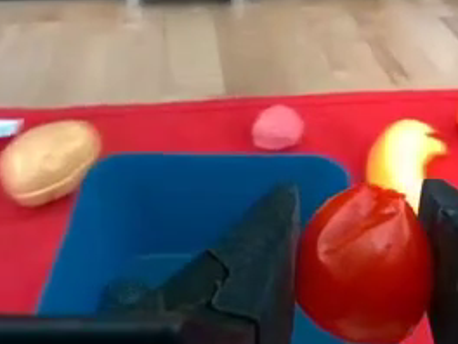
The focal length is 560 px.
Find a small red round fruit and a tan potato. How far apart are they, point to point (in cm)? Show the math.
Small red round fruit: pixel (365, 258), depth: about 8.6 cm
Tan potato: pixel (49, 155), depth: about 32.4 cm
Offset across the image: about 15.8 cm
Depth offset = 32.4 - 8.6 = 23.8 cm
Straight-line distance = sqrt(offset across the image^2 + depth offset^2) = sqrt(15.8^2 + 23.8^2) = 28.6 cm
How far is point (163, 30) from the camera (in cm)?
52.2
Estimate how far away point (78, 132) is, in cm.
33.6
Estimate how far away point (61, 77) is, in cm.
44.5
